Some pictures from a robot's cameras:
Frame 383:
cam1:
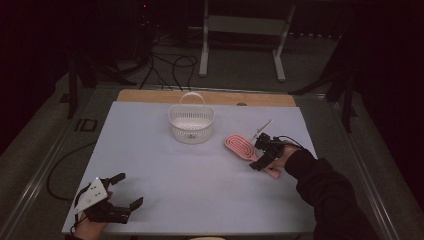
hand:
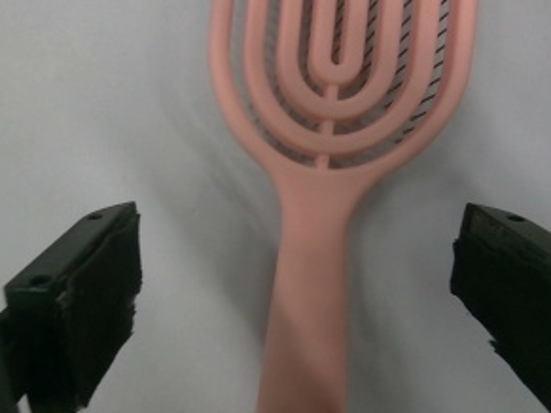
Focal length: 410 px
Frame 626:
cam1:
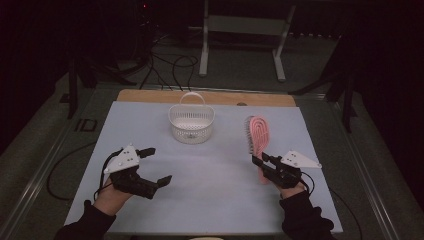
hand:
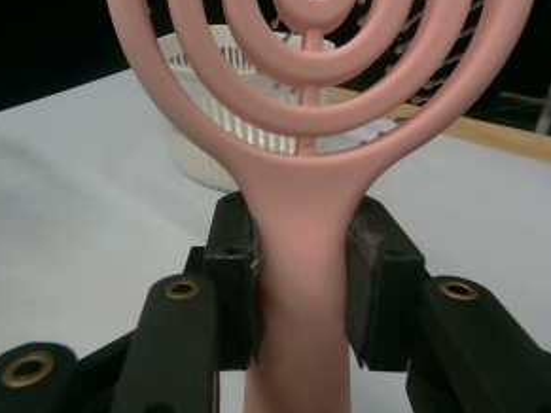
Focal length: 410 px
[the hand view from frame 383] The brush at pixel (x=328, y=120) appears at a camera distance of 11.7 cm.
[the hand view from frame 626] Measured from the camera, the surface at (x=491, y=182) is 33.2 cm away.
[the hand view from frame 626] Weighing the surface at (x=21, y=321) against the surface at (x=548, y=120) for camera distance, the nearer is the surface at (x=21, y=321).
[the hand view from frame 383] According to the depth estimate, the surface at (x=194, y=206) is 14.1 cm from the camera.
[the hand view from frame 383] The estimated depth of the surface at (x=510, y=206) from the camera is 15.1 cm.
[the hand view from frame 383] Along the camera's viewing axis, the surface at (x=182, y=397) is 14.0 cm out.
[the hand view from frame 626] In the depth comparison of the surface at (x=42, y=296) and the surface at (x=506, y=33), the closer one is the surface at (x=506, y=33).
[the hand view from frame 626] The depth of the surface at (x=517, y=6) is 6.9 cm.
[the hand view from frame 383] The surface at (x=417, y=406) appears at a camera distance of 14.7 cm.
